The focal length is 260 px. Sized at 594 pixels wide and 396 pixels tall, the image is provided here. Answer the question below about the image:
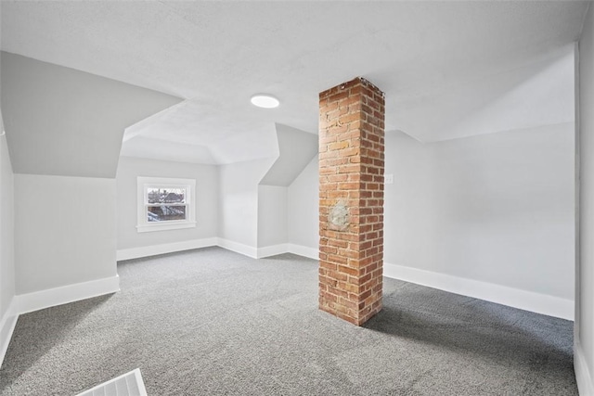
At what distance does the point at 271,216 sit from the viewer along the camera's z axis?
5.32m

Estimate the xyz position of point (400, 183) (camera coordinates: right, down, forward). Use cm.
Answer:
(155, -22, 387)

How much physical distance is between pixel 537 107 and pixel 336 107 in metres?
1.96

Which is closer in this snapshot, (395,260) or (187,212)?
(395,260)

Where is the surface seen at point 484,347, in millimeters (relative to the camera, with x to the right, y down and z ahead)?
(1539, 1224, 2115)

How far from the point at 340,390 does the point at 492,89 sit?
111 inches

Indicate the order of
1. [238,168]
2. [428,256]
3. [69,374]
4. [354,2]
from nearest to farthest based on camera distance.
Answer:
[354,2], [69,374], [428,256], [238,168]

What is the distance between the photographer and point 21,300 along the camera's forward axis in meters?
2.67

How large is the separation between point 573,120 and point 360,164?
7.16 ft

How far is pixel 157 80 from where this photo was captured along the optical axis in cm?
242

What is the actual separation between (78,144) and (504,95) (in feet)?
14.3

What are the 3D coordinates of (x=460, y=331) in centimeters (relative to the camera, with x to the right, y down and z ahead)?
(150, 122, 236)

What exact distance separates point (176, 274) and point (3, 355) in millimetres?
2039

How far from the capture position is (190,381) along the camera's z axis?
171 cm

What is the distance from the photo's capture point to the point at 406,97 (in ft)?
8.90

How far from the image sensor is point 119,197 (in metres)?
4.90

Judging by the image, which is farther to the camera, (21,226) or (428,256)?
(428,256)

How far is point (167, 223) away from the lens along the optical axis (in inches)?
214

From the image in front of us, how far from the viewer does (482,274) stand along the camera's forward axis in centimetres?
314

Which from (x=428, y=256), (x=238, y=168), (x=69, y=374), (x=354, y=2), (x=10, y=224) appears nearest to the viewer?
(x=354, y=2)

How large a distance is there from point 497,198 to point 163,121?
4.42m

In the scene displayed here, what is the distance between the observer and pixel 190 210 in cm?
579

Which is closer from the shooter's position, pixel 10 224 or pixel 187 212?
pixel 10 224
